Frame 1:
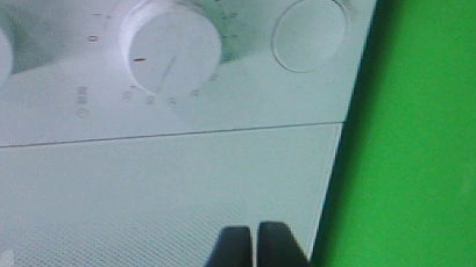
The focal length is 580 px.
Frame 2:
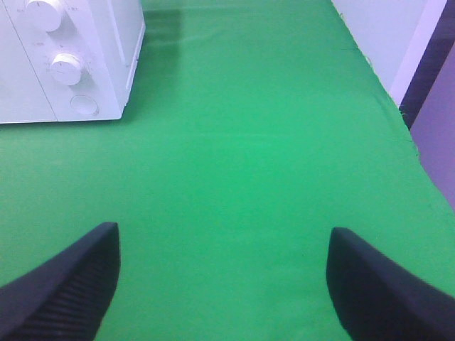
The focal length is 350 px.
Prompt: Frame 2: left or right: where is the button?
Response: Left.

